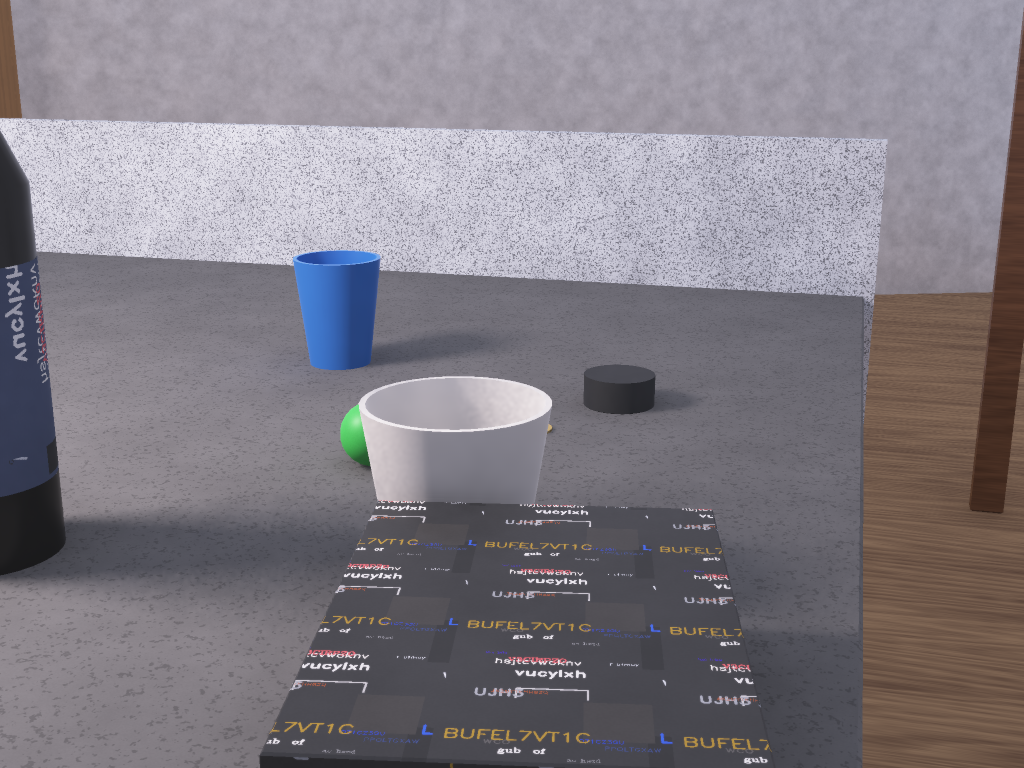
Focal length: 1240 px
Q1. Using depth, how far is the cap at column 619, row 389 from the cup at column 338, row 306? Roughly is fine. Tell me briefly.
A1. ~24cm

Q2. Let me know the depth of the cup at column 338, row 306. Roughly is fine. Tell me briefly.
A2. It's 96cm away.

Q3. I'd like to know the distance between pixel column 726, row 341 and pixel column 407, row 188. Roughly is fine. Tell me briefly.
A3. roughly 45cm

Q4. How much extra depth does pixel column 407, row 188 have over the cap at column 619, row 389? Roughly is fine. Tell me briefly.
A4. It's 49cm farther away.

